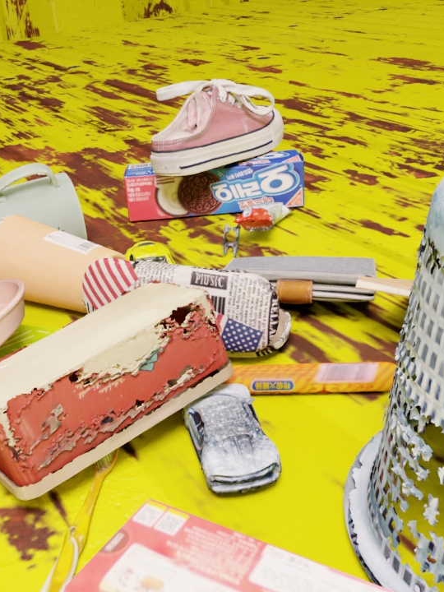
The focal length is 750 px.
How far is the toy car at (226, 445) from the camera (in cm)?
48.6
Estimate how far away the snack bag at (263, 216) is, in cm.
80.7
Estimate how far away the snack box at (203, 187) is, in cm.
87.6
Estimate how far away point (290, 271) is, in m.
0.63
